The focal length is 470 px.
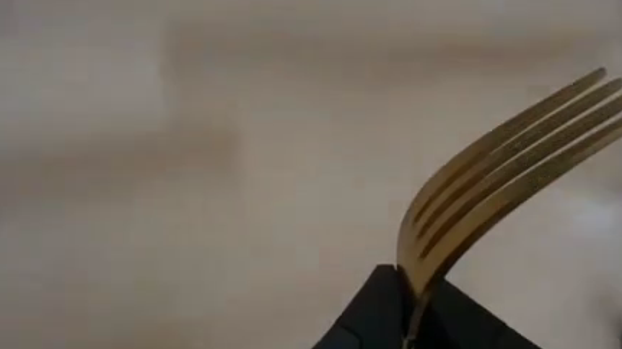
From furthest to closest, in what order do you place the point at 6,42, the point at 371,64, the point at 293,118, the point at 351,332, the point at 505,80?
1. the point at 505,80
2. the point at 371,64
3. the point at 293,118
4. the point at 6,42
5. the point at 351,332

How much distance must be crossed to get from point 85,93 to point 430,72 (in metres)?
0.209

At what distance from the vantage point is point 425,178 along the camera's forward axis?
0.966 feet

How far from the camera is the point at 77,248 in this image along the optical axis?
0.193m

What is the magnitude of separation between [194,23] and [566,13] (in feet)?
1.204

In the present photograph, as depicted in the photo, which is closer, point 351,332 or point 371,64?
point 351,332

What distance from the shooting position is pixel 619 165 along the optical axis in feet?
1.409

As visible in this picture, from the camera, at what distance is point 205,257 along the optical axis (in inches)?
8.50

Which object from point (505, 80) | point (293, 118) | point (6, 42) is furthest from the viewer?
point (505, 80)

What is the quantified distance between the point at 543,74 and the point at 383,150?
0.204 meters

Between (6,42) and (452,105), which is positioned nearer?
(6,42)

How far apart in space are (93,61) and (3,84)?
0.033 m

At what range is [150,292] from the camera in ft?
0.662

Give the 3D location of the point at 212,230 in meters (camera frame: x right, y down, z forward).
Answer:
(-0.044, 0.026, 0.221)

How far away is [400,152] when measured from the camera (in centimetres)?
28.9

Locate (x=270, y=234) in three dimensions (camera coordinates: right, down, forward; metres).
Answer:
(-0.019, 0.030, 0.234)

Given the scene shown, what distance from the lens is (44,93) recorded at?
0.200 meters

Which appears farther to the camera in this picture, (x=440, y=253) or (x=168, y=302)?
(x=168, y=302)

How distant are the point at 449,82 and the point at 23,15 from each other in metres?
0.243

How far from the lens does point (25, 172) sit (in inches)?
7.50

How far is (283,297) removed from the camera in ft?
0.755

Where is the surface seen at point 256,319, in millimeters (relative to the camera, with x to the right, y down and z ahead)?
(-25, 69, 221)
